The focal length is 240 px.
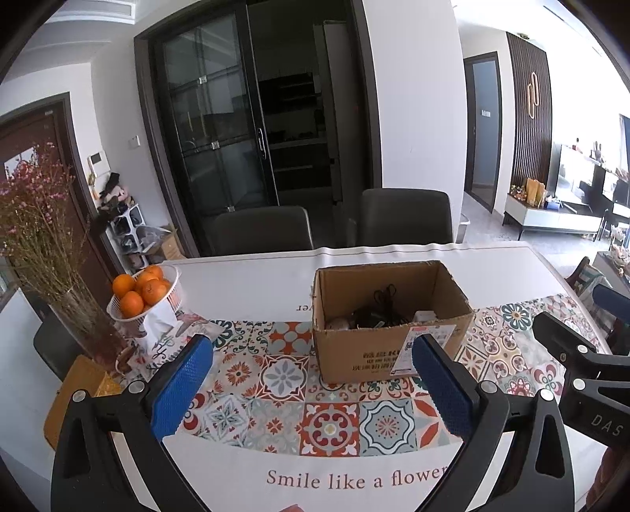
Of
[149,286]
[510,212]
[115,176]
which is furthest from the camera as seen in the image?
[510,212]

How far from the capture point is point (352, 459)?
28.3cm

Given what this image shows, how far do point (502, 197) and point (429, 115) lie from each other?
1.878 meters

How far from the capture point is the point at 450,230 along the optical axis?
2.751 feet

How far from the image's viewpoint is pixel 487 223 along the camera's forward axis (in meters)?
2.290

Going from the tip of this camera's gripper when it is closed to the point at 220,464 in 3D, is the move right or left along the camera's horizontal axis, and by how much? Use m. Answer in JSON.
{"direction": "left", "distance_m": 0.154}

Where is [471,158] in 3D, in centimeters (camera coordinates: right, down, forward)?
(246.2, -168.5, 287.6)

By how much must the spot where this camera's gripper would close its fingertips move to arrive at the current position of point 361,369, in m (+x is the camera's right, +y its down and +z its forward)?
(0.080, 0.131, 0.233)

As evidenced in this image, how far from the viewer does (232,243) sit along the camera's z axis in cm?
86.4

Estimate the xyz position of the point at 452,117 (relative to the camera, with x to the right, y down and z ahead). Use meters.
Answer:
(0.878, -0.939, 1.113)

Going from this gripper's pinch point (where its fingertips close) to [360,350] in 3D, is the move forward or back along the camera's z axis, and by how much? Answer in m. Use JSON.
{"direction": "forward", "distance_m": 0.202}

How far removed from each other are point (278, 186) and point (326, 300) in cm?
328.8

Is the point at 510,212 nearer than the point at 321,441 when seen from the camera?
No

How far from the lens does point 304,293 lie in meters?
0.621

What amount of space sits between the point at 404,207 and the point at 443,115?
0.879m

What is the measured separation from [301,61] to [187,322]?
353.9cm

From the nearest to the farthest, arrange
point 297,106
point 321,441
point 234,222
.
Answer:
1. point 321,441
2. point 234,222
3. point 297,106

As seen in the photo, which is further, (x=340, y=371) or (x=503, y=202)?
(x=503, y=202)

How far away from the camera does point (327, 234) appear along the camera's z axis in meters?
2.333

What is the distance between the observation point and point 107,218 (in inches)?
54.42

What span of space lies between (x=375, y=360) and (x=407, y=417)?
4.85 inches

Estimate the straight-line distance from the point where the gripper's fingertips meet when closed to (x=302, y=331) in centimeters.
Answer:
40.1

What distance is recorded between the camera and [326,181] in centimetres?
335.7

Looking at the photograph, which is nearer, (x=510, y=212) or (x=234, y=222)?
(x=234, y=222)

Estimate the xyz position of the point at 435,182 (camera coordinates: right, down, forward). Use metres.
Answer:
(0.822, -0.566, 1.396)

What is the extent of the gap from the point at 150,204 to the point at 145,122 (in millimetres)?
689

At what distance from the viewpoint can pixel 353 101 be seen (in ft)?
4.316
